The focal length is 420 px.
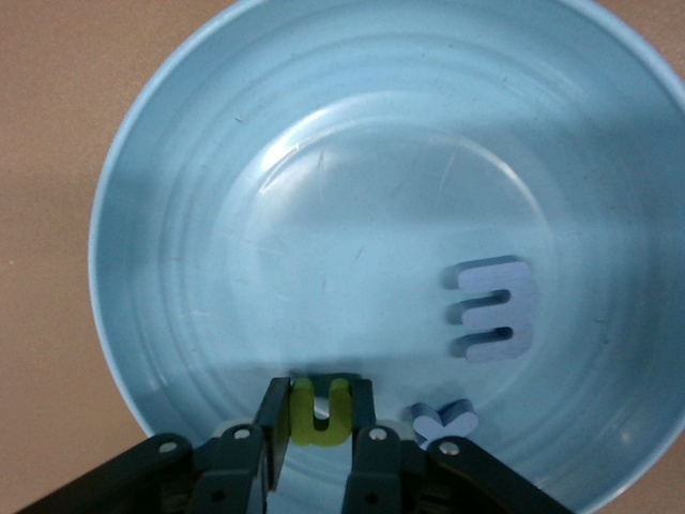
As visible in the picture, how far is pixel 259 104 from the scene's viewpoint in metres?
0.135

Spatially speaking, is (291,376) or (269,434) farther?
(291,376)

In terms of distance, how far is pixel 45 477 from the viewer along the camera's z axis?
0.195 meters

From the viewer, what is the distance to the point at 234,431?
120 millimetres

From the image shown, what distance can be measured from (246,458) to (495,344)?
0.089 meters

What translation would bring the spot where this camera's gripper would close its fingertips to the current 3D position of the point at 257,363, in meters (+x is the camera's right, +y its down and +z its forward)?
(-0.025, -0.022, -0.001)

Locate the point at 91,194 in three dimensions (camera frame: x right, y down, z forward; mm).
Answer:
(-97, -26, 157)

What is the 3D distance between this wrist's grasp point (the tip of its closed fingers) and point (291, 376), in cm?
2.0

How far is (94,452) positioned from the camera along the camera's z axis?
0.618 ft

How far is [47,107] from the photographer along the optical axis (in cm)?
14.9

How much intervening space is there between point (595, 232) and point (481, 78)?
0.063 meters

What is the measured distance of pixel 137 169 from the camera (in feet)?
0.434

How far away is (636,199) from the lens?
127mm

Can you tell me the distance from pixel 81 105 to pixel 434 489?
0.170 m

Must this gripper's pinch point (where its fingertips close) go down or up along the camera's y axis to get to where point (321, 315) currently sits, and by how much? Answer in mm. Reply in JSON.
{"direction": "up", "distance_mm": 42}

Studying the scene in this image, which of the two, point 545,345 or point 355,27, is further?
point 545,345

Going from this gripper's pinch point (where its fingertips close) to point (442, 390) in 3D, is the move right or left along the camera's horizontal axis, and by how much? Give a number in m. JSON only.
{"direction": "right", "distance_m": 0.047}

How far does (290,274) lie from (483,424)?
9.4 centimetres

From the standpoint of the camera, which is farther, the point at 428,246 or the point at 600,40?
the point at 428,246

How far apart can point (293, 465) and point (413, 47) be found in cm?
16.0

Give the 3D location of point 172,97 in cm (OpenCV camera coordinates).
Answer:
(-5.2, -4.9, 12.4)

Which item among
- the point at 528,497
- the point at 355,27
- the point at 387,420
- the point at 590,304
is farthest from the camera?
the point at 387,420

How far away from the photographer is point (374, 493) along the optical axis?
87 millimetres

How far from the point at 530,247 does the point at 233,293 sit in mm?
108

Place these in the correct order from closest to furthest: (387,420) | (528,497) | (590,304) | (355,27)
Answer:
(528,497), (355,27), (590,304), (387,420)

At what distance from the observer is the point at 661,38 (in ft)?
0.419

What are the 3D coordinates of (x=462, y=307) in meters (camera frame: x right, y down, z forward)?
(0.041, 0.016, 0.145)
